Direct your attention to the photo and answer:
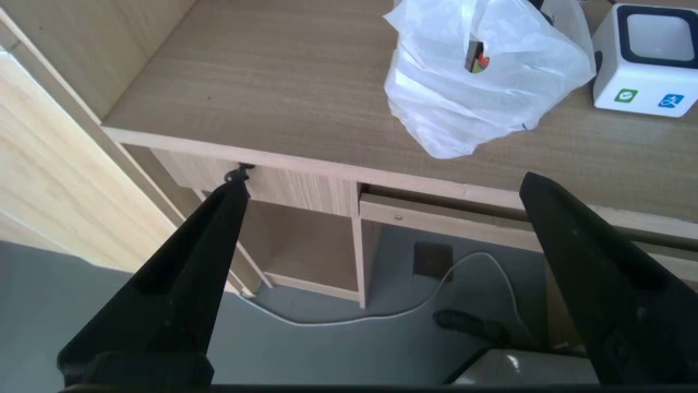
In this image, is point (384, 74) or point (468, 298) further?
point (468, 298)

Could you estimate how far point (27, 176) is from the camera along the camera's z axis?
57.5 centimetres

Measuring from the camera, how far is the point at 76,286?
1137mm

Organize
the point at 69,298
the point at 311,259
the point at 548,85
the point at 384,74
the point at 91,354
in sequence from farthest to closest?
the point at 69,298
the point at 311,259
the point at 384,74
the point at 548,85
the point at 91,354

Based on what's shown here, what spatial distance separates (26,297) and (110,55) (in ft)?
3.597

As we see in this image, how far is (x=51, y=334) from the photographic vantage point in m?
1.059

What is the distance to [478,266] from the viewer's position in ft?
3.419

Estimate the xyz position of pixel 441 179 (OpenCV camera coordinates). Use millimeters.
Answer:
(102, -24, 379)

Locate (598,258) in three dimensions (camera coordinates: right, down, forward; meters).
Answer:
(0.064, 0.014, 0.089)

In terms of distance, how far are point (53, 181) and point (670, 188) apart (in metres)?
0.837

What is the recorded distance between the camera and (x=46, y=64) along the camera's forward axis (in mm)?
371

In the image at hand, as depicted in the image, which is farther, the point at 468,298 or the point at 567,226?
the point at 468,298

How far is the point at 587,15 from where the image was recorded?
0.520 meters

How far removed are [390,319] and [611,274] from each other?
3.119 ft

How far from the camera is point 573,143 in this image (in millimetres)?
397

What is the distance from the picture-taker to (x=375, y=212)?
0.498 m

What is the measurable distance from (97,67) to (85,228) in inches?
18.89
